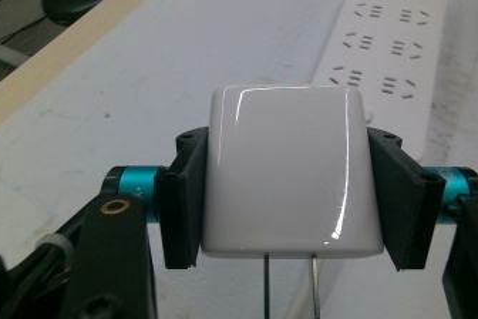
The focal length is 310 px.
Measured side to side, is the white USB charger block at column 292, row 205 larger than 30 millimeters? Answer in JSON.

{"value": true}

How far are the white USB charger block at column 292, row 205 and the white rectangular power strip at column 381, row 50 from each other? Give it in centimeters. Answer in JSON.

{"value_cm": 21.6}

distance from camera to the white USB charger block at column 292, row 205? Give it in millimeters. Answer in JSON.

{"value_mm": 85}

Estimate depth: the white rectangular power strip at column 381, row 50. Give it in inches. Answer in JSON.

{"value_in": 10.0}

